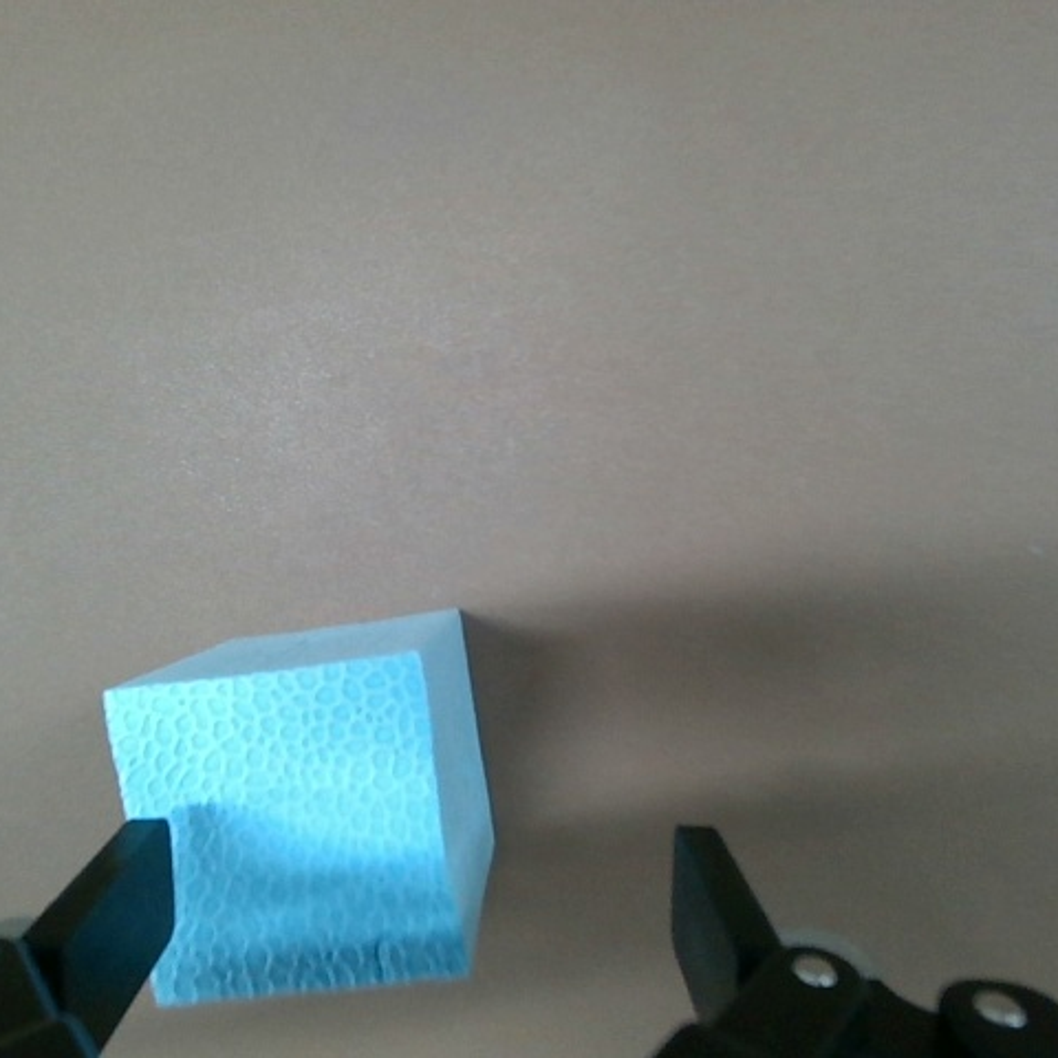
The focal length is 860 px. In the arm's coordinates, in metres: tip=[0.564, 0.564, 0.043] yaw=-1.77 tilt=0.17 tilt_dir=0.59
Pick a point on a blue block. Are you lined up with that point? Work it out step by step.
Blue block: pixel (307, 805)
Going straight down, the gripper lands at: (429, 842)
Offset right in the image ~ -0.017 m
Offset up in the image ~ 0.013 m
Image right, in the arm's axes = (cos(yaw), sin(yaw)) = (cos(-1.77), sin(-1.77)) = (-0.198, -0.980)
Image up, in the arm's axes = (-sin(yaw), cos(yaw)) = (0.980, -0.198)
Move = offset right * image right + offset up * image up = -0.017 * (-0.198, -0.980) + 0.013 * (0.980, -0.198) = (0.016, 0.014) m
Goal = tip + move = (0.564, 0.564) + (0.016, 0.014) = (0.580, 0.578) m
Distance to move = sqrt(0.016**2 + 0.014**2) = 0.021 m
Lined up (within 0.02 m)? 0.021 >= 0.02, so no
